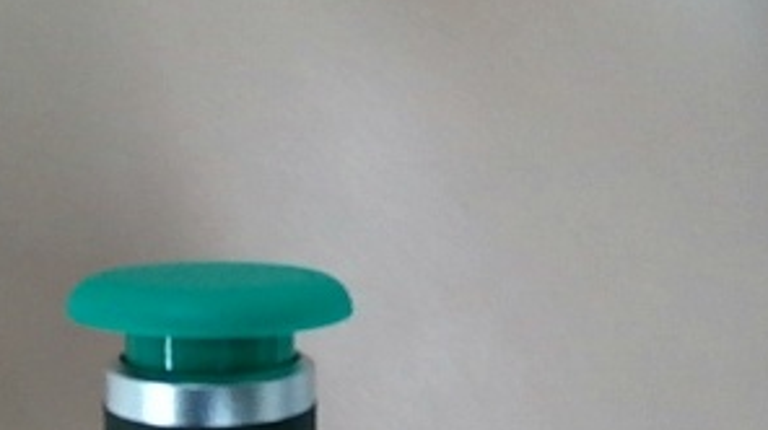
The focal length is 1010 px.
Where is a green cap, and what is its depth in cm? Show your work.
Location: (198, 319)
Endpoints: (73, 321), (341, 321)
Size in the image = 341 - 73 = 268 px
Actual size: about 3.5 cm
Distance = focal length * actual size / size in the image = 1010 * 3.5 / 268 = 13.2 cm
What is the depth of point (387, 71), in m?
0.421
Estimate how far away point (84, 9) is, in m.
0.414
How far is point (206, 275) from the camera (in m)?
0.135
